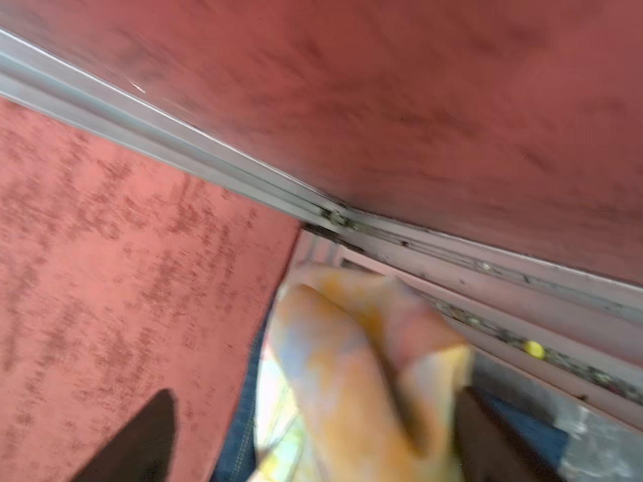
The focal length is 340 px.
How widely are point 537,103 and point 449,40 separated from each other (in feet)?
0.08

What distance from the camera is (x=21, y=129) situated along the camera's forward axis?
0.21 meters

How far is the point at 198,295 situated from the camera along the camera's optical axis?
326 millimetres

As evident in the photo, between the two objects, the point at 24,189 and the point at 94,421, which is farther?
the point at 94,421

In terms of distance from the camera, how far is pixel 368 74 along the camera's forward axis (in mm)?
82

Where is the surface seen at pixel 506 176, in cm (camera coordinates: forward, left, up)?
(11.6, -6.2, 2.1)

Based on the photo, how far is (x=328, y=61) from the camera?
0.08 m

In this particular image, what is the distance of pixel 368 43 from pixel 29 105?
9.53 inches

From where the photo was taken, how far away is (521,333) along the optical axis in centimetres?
22.0

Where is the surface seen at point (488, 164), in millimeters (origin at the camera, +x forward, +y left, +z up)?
(112, -54, 24)

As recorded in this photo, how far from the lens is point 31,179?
22.2 cm

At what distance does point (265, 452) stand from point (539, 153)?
0.782 ft

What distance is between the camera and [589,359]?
0.648 feet

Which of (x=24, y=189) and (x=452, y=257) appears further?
(x=452, y=257)

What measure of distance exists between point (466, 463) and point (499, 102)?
3.24 inches

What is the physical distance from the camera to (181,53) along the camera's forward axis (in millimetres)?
115

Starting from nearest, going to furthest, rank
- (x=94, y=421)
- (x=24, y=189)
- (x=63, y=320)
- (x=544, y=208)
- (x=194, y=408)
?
(x=544, y=208)
(x=24, y=189)
(x=63, y=320)
(x=94, y=421)
(x=194, y=408)

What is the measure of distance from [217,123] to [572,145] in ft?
0.62

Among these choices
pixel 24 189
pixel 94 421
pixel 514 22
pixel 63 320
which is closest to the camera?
pixel 514 22

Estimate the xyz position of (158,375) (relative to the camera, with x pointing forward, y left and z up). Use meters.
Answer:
(0.318, 0.149, -0.114)

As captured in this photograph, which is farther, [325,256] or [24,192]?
[325,256]

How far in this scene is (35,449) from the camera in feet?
0.87

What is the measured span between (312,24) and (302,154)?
134 millimetres
